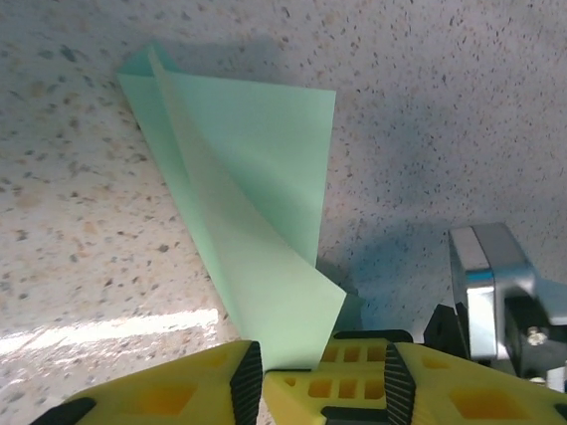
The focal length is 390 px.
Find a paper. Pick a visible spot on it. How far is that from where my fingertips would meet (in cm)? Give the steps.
Where the fingertips would meet: at (323, 359), depth ≈ 9.3 cm
Paper: at (240, 148), depth ≈ 16.4 cm
Forward = object depth - fingertip depth = 16.4 - 9.3 = 7.1 cm
Right of the fingertips ≈ -3.4 cm
Down from the fingertips ≈ -6.3 cm
Distance = √(forward² + right² + down²) = √(7.1² + (-3.4)² + (-6.3)²) = 10.1 cm
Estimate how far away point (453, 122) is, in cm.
24.3
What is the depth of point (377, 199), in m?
0.219
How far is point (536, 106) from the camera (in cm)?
29.8
